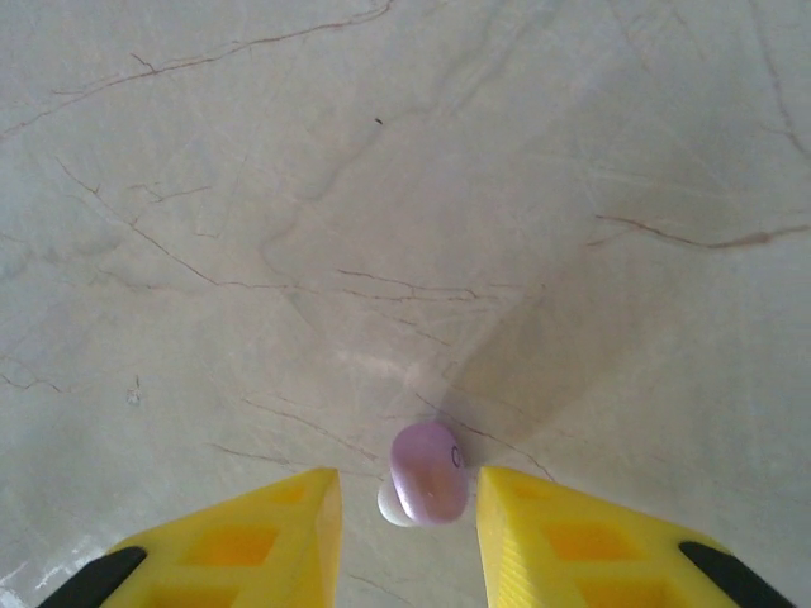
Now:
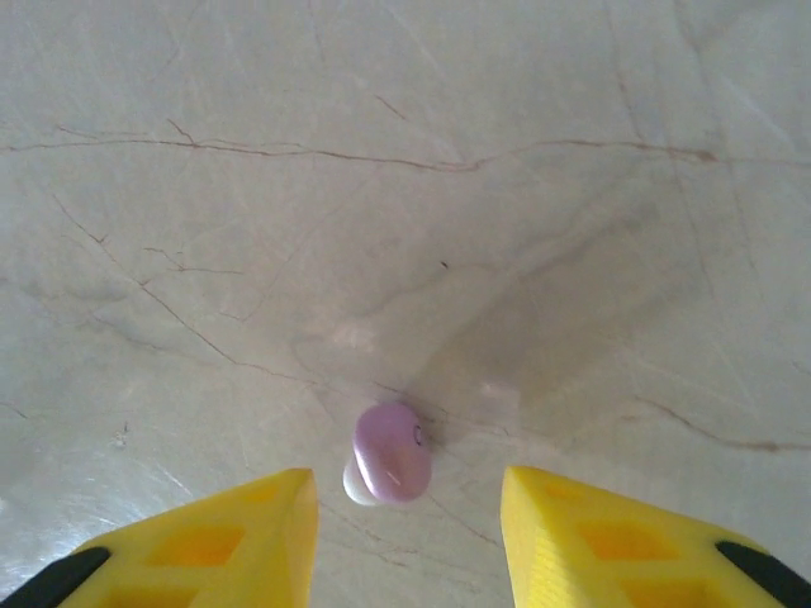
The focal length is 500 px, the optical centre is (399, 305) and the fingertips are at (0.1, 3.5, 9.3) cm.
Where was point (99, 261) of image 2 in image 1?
[97, 212]
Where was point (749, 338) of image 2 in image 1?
[701, 109]
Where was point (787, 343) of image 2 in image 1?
[745, 102]
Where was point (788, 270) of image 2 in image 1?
[722, 13]
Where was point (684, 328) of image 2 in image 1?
[628, 118]
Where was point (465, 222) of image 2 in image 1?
[388, 69]
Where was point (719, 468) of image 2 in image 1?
[708, 279]
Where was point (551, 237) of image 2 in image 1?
[472, 56]
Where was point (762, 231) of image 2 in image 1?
out of view
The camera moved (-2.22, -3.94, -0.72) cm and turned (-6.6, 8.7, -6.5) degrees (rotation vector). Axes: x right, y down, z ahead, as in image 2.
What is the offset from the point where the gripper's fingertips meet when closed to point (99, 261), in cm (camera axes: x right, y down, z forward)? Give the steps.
In image 1: (97, 212)
Lens distortion: small
Corrected for the turn = (97, 212) rotated by (6.6, -8.7, 6.5) degrees = (-13, 92)
Disparity in y = 92 − 261 = -169 px
Pixels from centre = 92 − 305 = -213 px
Depth = (focal length × move down − pixels from centre × move ahead) / disparity = (500 × (-3.94) − (-213) × (-0.72)) / (-169) = (-1970 − 153.36) / (-169) = -2123.36 / (-169) = 12.6 cm
Right of the camera = (x − centre x) × depth / focal length = (99 − 399) × 12.6 / 500 = -7.6 cm
Down from the camera = (y − centre y) × depth / focal length = (261 − 305) × 12.6 / 500 = -1.1 cm
From the fingertips = (right, down, depth) − fingertips = (-7.6, -1.1, 12.6) − (0.1, 3.5, 9.3) = (-7.7, -4.6, 3.3) cm
Between the fingers? no
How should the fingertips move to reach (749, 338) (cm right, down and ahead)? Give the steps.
In image 1: (701, 109)
Lens distortion: small
Corrected for the turn = (701, 109) rotated by (6.6, -8.7, 6.5) degrees = (639, 89)
Disparity in y = 89 − 338 = -249 px
Pixels from centre = 89 − 305 = -216 px
Depth = (focal length × move down − pixels from centre × move ahead) / disparity = (500 × (-3.94) − (-216) × (-0.72)) / (-249) = (-1970 − 155.52) / (-249) = -2125.52 / (-249) = 8.5 cm
Right of the camera = (x − centre x) × depth / focal length = (749 − 399) × 8.5 / 500 = 6.0 cm
Down from the camera = (y − centre y) × depth / focal length = (338 − 305) × 8.5 / 500 = 0.6 cm
From the fingertips = (right, down, depth) − fingertips = (6.0, 0.6, 8.5) − (0.1, 3.5, 9.3) = (5.9, -2.9, -0.8) cm
Between the fingers? no
